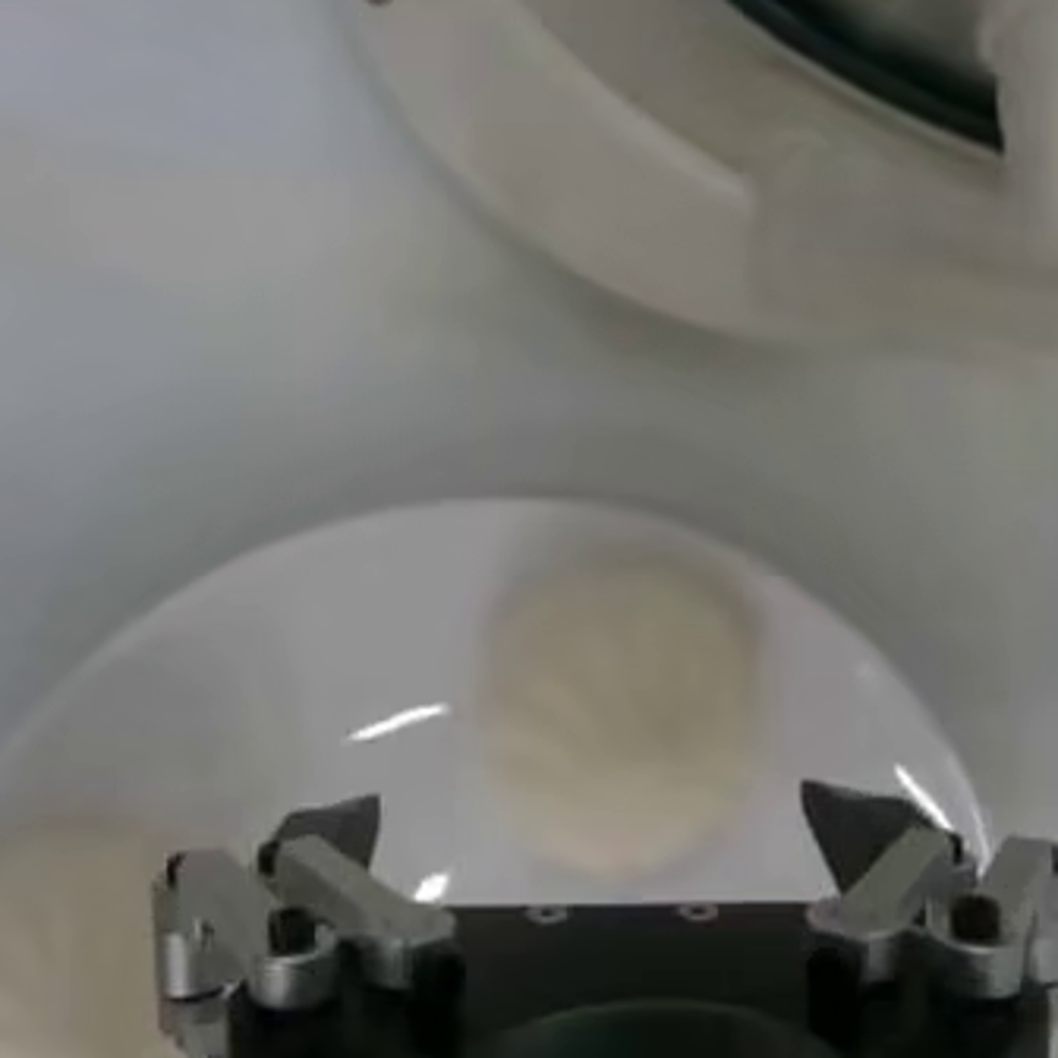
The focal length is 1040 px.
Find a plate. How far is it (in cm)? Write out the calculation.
Pixel: (272, 700)
Edges: (42, 702), (921, 702)
Apparent size = 921 − 42 = 879 px
Actual size ≈ 23.7 cm
Depth = focal length × actual size / apparent size = 1040 × 23.7 / 879 = 28.0 cm
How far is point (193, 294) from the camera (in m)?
0.284
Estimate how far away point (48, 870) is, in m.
0.246
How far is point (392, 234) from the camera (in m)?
0.298
